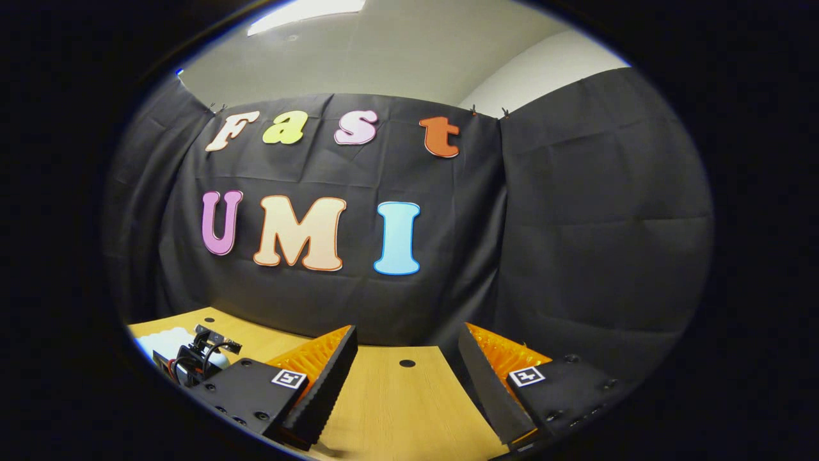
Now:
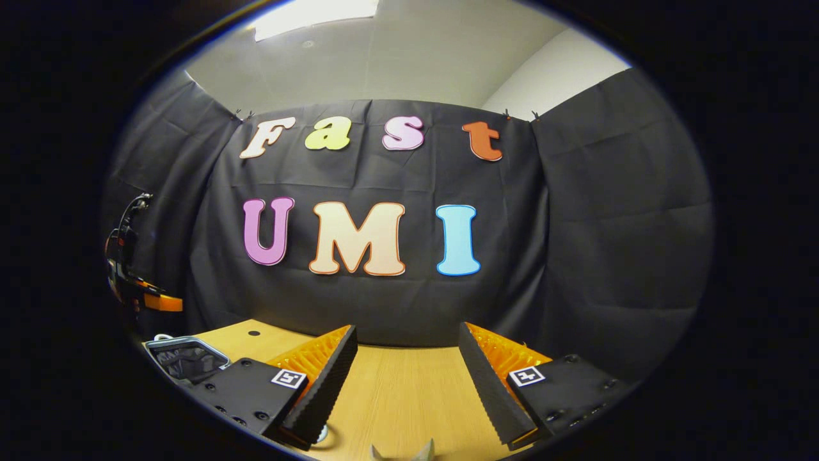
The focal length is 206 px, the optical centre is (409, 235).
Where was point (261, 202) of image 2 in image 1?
[216, 194]
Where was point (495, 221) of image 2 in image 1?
[440, 221]
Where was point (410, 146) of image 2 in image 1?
[360, 140]
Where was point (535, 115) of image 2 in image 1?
[504, 112]
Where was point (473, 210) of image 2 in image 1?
[417, 209]
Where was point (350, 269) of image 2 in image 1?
[290, 262]
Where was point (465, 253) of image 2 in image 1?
[404, 252]
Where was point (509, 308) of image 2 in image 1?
[453, 312]
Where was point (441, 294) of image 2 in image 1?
[378, 293]
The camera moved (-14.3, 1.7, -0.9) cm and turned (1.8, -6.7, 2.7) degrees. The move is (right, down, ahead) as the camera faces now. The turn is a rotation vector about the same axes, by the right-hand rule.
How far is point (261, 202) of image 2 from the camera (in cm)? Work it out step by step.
In image 1: (216, 194)
Lens distortion: too large to triangulate
Estimated depth ≈ 71.2 cm
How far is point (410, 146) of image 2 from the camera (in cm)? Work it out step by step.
In image 1: (360, 140)
Lens distortion: too large to triangulate
Estimated depth ≈ 84.8 cm
